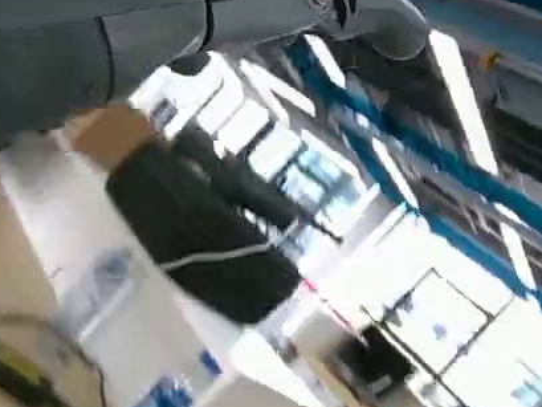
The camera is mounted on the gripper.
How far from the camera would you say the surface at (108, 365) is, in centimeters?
96.6 cm
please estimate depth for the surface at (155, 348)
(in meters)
0.915 m
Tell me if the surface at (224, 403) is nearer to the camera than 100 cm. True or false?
True
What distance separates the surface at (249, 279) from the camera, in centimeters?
73.5 cm
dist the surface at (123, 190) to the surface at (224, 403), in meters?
0.354 m
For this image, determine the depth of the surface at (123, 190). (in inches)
32.0 in
